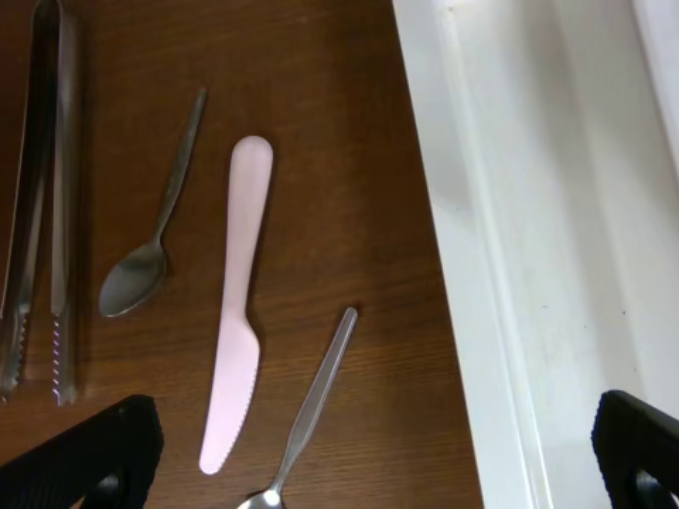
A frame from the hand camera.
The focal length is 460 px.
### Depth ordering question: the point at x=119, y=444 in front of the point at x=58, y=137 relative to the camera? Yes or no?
Yes.

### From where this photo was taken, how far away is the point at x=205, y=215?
Approximately 25.9 centimetres.

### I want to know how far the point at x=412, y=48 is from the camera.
Approximately 18.8 centimetres.

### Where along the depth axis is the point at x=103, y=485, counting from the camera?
Approximately 8.3 centimetres.

